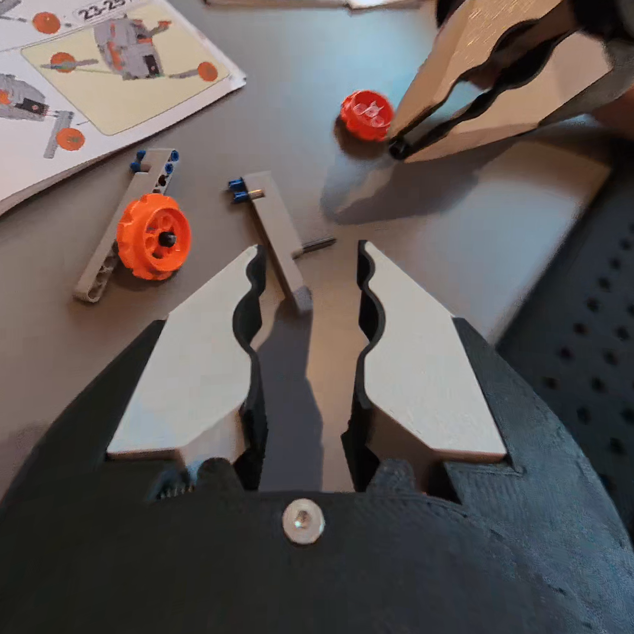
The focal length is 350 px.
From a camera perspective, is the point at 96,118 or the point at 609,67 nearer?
the point at 609,67

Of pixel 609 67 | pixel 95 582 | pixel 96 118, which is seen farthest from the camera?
pixel 96 118

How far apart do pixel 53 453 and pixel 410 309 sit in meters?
0.08

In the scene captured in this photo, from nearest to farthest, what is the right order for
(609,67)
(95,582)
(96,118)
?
(95,582), (609,67), (96,118)

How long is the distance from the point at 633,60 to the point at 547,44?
1.71 inches

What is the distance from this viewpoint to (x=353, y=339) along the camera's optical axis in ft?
0.64

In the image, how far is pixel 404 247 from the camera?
217 millimetres

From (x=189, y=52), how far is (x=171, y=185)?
0.10m

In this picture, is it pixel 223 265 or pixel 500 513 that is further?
pixel 223 265

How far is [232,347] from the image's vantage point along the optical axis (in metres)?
0.09

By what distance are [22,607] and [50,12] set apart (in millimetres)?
281

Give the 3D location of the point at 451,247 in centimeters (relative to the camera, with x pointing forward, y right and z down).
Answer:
(22.6, 8.9, -4.8)

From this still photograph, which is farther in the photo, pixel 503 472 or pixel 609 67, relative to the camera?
pixel 609 67

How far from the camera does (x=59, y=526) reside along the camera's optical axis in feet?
0.19

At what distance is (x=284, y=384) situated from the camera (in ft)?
0.59

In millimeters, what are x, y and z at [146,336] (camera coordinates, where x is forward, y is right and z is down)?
(89, -43, 4)

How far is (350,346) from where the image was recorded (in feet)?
0.63

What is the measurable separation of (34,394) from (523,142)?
1.166 feet

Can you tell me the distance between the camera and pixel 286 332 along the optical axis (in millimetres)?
186

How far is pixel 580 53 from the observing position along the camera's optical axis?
146mm

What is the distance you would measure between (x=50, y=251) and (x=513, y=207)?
289 mm

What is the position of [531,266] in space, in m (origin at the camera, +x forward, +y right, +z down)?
(0.240, 0.149, -0.037)

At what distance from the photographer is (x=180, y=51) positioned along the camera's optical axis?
0.659 ft
